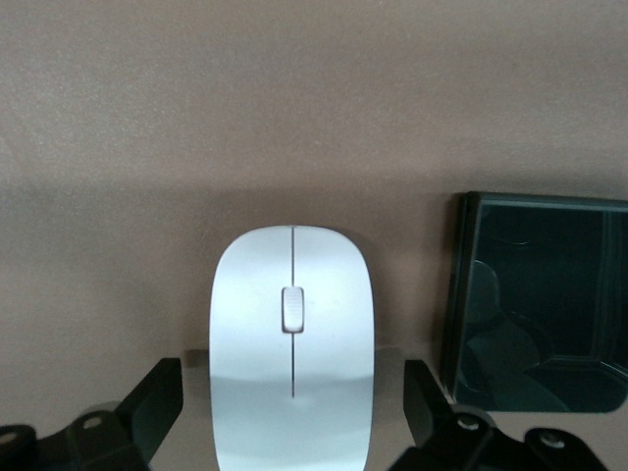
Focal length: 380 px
Tell me the distance from the viewpoint to the spot at [535, 305]. In inches, please. A rough figure will do.
5
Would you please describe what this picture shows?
A white computer mouse lies on a brownish surface between two black gripper fingers, with a dark, glossy, square-cornered object to its right.
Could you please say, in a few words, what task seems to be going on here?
Apparently reaching to grasp a computer mouse.
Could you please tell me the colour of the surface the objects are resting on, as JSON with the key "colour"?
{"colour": "brown"}
